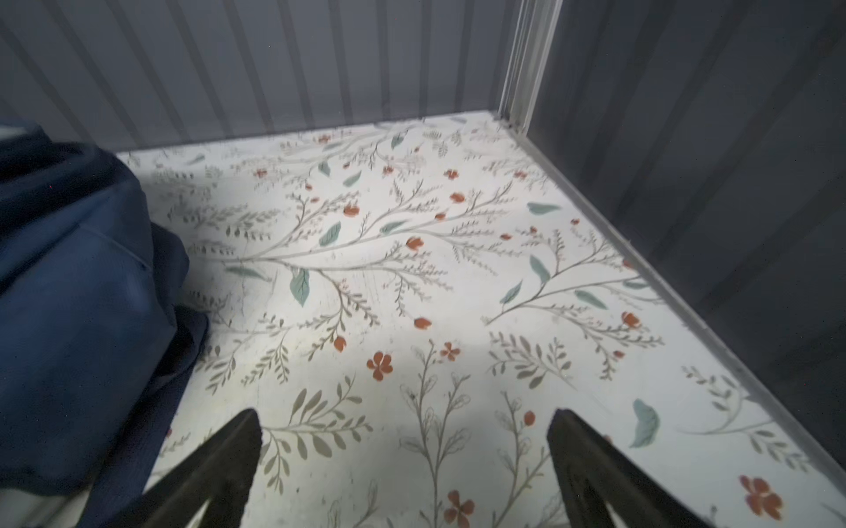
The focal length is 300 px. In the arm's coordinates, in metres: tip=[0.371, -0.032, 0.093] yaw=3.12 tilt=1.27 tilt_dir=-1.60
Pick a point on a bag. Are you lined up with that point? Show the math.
Bag: pixel (68, 297)
Where the gripper would land if lowered vertically: (404, 483)
Offset right in the picture ≈ -0.146 m
Offset up in the picture ≈ 0.050 m
Picture right, in the arm's axes = (cos(yaw), sin(yaw)) = (cos(3.12), sin(3.12)) = (-1.000, 0.022)
Picture up, in the arm's axes = (-sin(yaw), cos(yaw)) = (-0.022, -1.000)
Move = offset right × picture right + offset up × picture up = -0.146 × (-1.000, 0.022) + 0.050 × (-0.022, -1.000) = (0.145, -0.053) m
Target = tip + move = (0.371, -0.032) + (0.145, -0.053) = (0.516, -0.085) m
Length of the move = √(0.145² + (-0.053)²) = 0.154 m
Lined up (within 0.02 m)? 0.154 ≥ 0.02, so no
